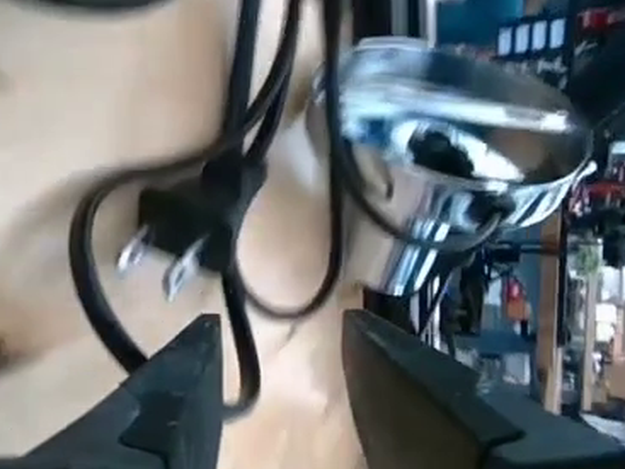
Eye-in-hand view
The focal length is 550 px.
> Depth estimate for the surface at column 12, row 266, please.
9.4 centimeters
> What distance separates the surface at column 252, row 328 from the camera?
18.1 centimeters
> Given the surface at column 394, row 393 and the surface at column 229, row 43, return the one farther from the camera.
The surface at column 229, row 43
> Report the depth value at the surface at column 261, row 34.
18.2 centimeters
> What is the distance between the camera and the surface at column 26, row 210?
9.7 centimeters
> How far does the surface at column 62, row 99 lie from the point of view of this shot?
10.4 centimeters
